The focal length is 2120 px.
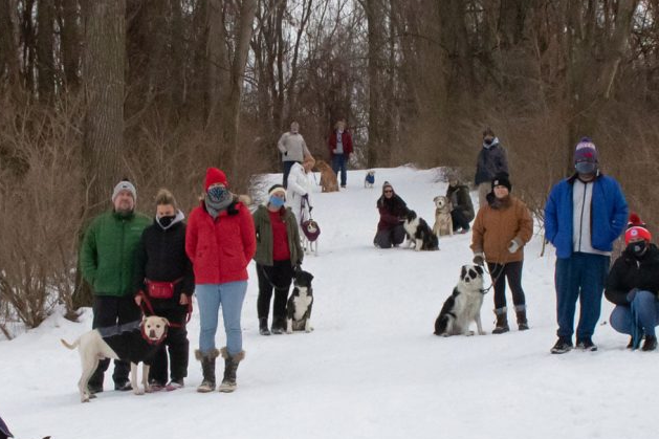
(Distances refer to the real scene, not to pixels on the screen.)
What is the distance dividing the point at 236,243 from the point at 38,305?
31.4ft

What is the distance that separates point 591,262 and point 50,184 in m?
9.98

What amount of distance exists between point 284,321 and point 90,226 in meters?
7.41

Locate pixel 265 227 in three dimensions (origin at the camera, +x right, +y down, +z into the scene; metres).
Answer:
(-0.75, 0.10, 24.83)

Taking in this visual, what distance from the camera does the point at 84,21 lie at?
88.6 feet

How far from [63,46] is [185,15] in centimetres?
1146

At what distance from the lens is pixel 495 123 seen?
47.3m

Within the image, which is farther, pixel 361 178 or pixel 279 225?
pixel 361 178

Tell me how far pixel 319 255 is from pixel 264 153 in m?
39.3

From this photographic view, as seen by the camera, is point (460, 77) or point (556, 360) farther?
point (460, 77)

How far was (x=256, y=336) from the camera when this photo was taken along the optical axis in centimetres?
2508

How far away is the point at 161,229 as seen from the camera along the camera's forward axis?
1815cm

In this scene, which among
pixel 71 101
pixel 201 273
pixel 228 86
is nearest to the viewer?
pixel 201 273

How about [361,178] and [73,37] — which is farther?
[361,178]

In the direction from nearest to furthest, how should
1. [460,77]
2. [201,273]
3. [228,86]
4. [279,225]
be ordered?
[201,273] < [279,225] < [228,86] < [460,77]

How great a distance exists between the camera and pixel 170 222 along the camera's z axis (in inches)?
714

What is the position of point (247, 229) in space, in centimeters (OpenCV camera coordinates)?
(-70, 9, 1808)

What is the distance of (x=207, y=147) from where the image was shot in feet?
142

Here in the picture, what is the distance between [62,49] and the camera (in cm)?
4718

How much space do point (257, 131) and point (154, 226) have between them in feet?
134

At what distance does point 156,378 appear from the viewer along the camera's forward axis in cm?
1865

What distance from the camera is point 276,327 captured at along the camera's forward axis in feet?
83.8

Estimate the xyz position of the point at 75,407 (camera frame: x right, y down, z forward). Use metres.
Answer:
(-2.09, 1.55, 17.47)
